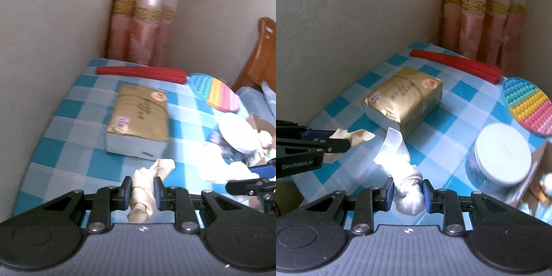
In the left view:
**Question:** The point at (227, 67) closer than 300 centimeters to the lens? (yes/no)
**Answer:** Yes.

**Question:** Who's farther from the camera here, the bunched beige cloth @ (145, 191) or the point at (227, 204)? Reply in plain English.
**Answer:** The bunched beige cloth @ (145, 191) is deeper.

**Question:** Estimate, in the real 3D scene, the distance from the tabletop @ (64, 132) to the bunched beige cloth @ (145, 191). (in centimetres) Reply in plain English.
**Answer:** I get 21.8 centimeters.

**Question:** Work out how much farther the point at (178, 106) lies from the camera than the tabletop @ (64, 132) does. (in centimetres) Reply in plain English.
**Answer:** 10.6 centimeters.

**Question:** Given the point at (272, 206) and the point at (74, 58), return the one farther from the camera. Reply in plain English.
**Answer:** I'd go with the point at (74, 58).

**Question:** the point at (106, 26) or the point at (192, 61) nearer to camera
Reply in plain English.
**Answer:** That's the point at (106, 26).

